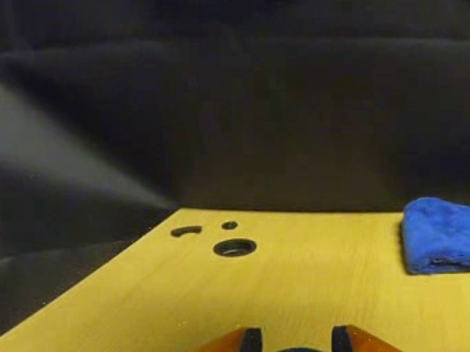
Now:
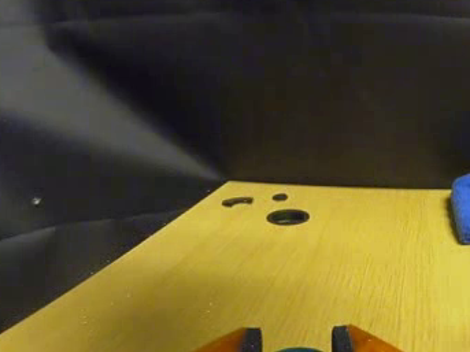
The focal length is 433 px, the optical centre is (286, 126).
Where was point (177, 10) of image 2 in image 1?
[115, 38]
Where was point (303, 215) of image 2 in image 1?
[251, 245]
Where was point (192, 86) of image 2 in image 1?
[134, 116]
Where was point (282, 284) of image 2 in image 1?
[222, 322]
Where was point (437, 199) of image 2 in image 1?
[388, 225]
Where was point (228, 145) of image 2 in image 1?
[175, 174]
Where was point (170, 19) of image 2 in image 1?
[109, 48]
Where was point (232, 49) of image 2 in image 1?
[171, 78]
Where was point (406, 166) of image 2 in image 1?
[356, 191]
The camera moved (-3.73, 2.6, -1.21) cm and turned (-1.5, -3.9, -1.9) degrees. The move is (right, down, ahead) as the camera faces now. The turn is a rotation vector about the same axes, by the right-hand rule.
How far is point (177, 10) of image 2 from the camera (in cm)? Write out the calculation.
Same point in image 1: (115, 38)
Lens distortion: too large to triangulate
Depth ≈ 55.7 cm
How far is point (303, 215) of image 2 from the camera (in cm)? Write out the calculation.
Same point in image 1: (251, 245)
Lens distortion: too large to triangulate
Depth ≈ 55.7 cm
